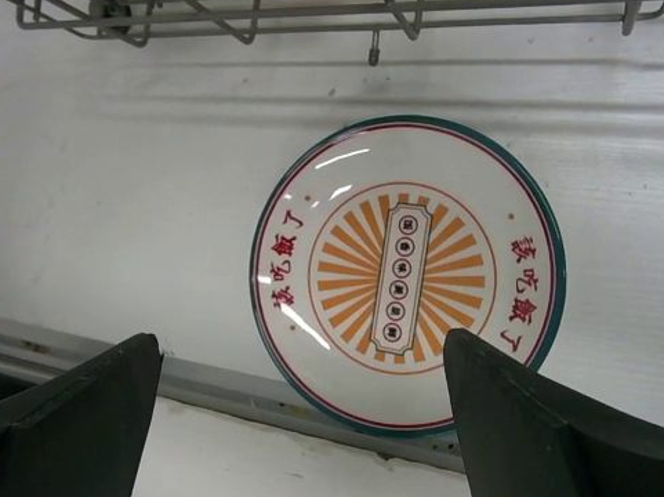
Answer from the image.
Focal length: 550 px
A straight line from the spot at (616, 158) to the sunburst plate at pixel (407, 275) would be 13.6 centimetres long.
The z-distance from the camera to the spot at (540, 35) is 32.7 centimetres.
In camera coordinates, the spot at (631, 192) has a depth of 30.7 centimetres.
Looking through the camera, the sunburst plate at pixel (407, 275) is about 34.6 centimetres away.
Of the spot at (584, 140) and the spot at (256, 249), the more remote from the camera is the spot at (256, 249).
